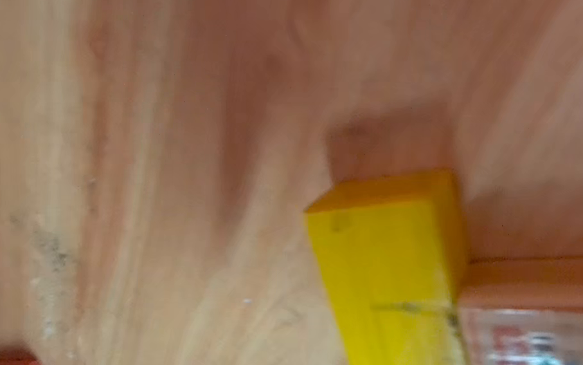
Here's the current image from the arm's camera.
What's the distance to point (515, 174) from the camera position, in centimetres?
7.8
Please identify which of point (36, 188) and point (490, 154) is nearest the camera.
point (490, 154)
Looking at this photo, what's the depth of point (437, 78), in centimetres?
8.1
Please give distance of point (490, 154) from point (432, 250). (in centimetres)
2.1
